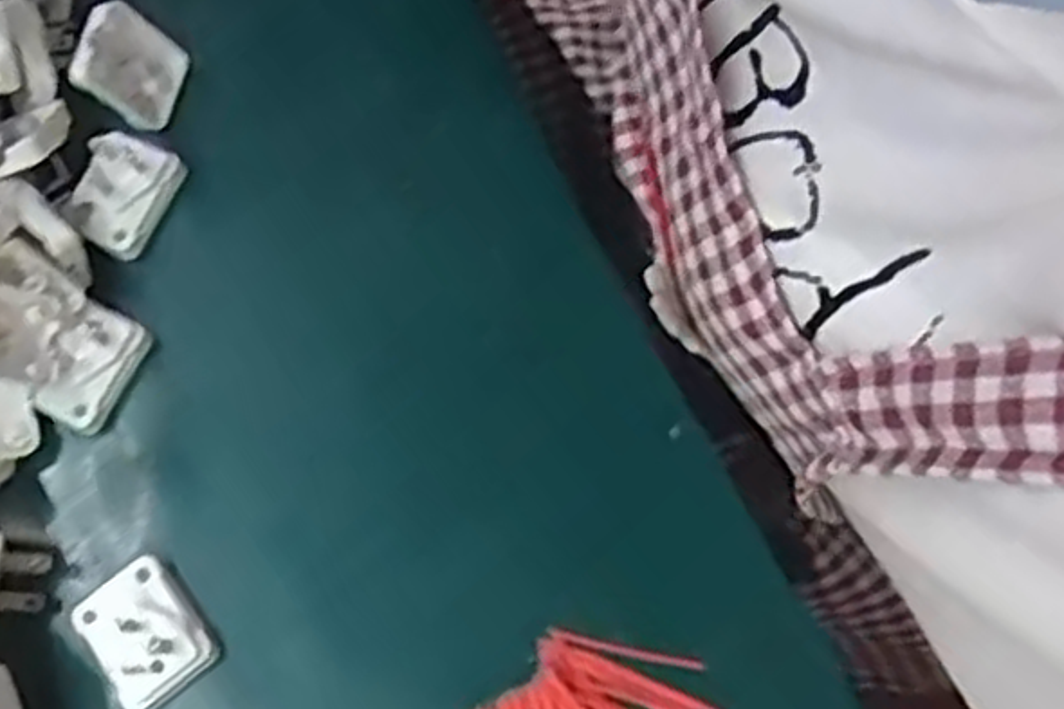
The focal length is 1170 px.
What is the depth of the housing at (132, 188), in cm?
50.0
